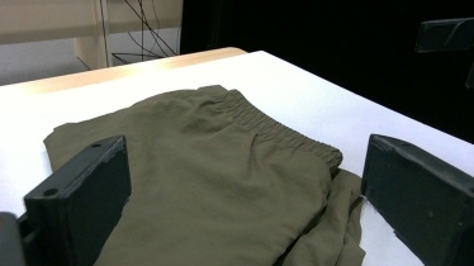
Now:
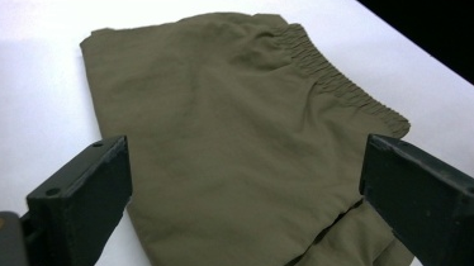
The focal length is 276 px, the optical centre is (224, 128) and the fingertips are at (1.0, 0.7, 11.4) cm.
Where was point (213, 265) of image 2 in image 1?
out of view
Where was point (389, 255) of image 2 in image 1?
out of view
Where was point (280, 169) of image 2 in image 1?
[235, 214]
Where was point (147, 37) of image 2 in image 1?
[104, 124]
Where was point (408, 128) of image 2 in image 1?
[341, 156]
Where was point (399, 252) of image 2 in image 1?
[348, 264]
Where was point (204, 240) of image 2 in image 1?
out of view
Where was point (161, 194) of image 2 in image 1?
[127, 259]
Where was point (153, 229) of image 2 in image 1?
out of view
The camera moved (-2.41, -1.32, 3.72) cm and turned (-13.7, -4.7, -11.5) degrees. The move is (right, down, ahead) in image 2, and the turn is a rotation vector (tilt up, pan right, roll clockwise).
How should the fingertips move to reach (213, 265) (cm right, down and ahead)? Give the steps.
Same point in image 1: out of view, so can't triangulate
Depth: about 15.9 cm
Right of the camera = (x - centre x) * depth / focal length = (213 - 224) * 15.9 / 276 = -0.6 cm
Down from the camera = (y - centre y) * depth / focal length = (265 - 128) * 15.9 / 276 = 7.9 cm
From the fingertips = (right, down, depth) - fingertips = (-0.6, 7.9, 15.9) - (1.0, 0.7, 11.4) = (-1.6, 7.2, 4.5) cm
Between the fingers? no
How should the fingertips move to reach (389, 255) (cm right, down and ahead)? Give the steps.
Same point in image 1: out of view, so can't triangulate
Depth: about 19.0 cm
Right of the camera: about 11.5 cm
Down from the camera: about 8.9 cm
From the fingertips = (right, down, depth) - fingertips = (11.5, 8.9, 19.0) - (1.0, 0.7, 11.4) = (10.5, 8.2, 7.6) cm
Between the fingers? no
